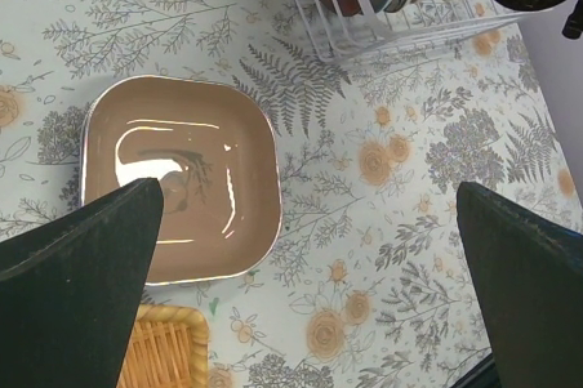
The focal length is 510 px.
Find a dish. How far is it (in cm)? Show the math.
Position in the image: (195, 135)
Opposite edges: (81, 180), (277, 180)
Apparent span = 277 - 81 = 196 px
True span ≈ 14.1 cm
Distance from the camera = focal length · true span / apparent span = 510 · 14.1 / 196 = 36.7 cm
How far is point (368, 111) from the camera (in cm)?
53.1
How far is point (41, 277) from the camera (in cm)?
8.5
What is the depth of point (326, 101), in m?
0.50
